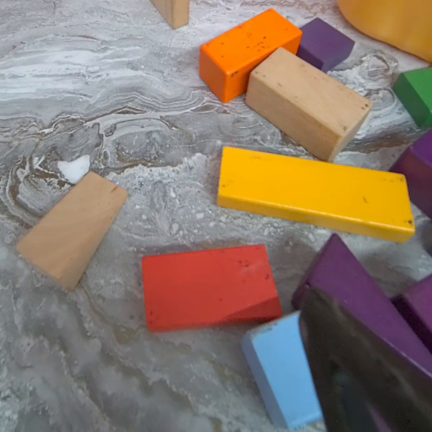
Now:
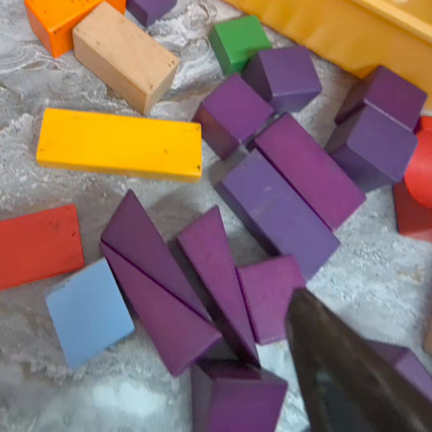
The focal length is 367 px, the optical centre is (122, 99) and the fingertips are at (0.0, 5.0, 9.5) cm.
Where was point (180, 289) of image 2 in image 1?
[422, 361]
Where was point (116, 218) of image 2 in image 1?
[323, 262]
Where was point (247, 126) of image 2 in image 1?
out of view
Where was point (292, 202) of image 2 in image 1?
out of view
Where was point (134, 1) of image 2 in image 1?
[306, 51]
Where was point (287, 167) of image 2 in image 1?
out of view
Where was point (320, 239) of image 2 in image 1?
out of view
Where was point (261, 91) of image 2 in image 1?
out of view
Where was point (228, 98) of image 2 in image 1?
out of view
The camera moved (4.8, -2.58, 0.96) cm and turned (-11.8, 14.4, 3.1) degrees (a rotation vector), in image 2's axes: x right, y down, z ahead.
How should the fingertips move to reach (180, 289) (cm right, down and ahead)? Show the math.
Same point in image 1: (422, 361)
Lens distortion: small
Corrected for the turn = (422, 361) rotated by (11.8, -14.4, -3.1) degrees = (280, 223)
Disparity in x = 280 − 180 = 100 px
Pixels from centre = 280 − 122 = 158 px
Depth = (focal length × move right − pixels from centre × move ahead) ÷ disparity = (367 × 4.8 − 158 × 0.96) ÷ 100 = (1761.6 − 151.68) ÷ 100 = 1609.92 ÷ 100 = 16.1 cm
Right of the camera ≈ 2.5 cm
Down from the camera ≈ 7.8 cm
Offset = (right, down, depth) − fingertips = (2.5, 7.8, 16.1) − (0.0, 5.0, 9.5) = (2.5, 2.8, 6.6) cm
Between the fingers? no
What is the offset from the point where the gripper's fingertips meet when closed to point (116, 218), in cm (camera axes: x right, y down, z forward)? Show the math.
Same point in image 1: (323, 262)
Lens distortion: small
Corrected for the turn = (323, 262) rotated by (11.8, -14.4, -3.1) degrees = (213, 160)
Disparity in x = 213 − 116 = 97 px
Pixels from centre = 213 − 122 = 91 px
Depth = (focal length × move right − pixels from centre × move ahead) ÷ disparity = (367 × 4.8 − 91 × 0.96) ÷ 97 = (1761.6 − 87.36) ÷ 97 = 1674.24 ÷ 97 = 17.3 cm
Right of the camera ≈ -0.3 cm
Down from the camera ≈ 5.2 cm
Offset = (right, down, depth) − fingertips = (-0.3, 5.2, 17.3) − (0.0, 5.0, 9.5) = (-0.3, 0.2, 7.8) cm
Between the fingers? no
